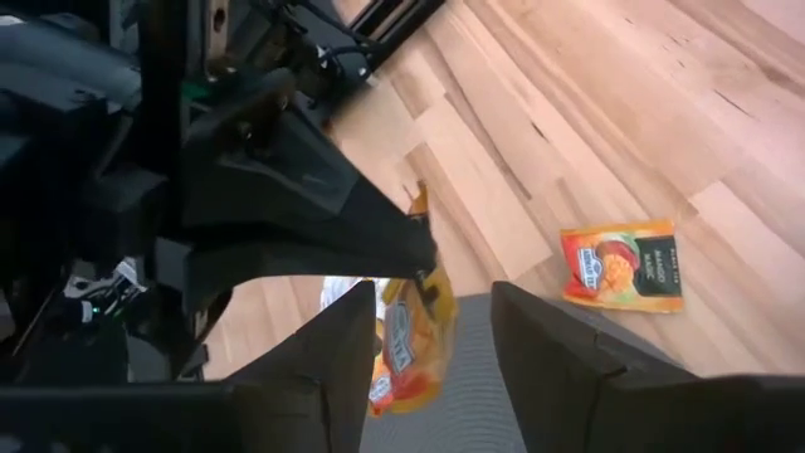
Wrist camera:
> Estimate how much forward motion is left before the fingertips draw even with the orange-yellow tea sachet at (621, 258). Reply in plain English.
The orange-yellow tea sachet at (621, 258) is 17.2 cm ahead.
> Quick one: lateral offset from the jaws to the orange-yellow tea sachet at (621, 258)? Reply in plain English.
Best guess: 15.1 cm right.
